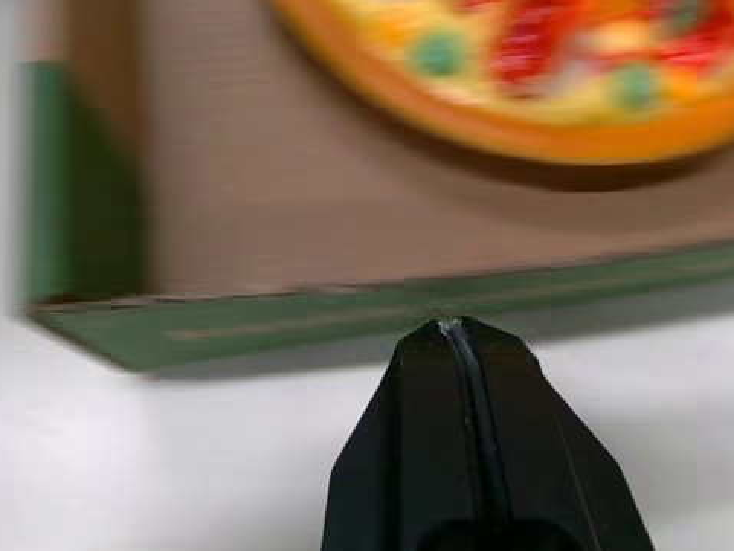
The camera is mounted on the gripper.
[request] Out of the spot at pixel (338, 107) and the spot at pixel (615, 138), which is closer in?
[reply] The spot at pixel (615, 138).
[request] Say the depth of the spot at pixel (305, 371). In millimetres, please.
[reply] 138 millimetres.
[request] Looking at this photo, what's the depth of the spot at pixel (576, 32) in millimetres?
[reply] 150 millimetres.
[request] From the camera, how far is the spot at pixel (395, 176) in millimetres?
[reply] 157 millimetres.
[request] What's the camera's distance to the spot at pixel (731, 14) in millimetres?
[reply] 153 millimetres.
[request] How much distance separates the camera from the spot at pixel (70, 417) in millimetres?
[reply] 135 millimetres.
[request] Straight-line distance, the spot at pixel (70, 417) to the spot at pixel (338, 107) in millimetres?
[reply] 100 millimetres.
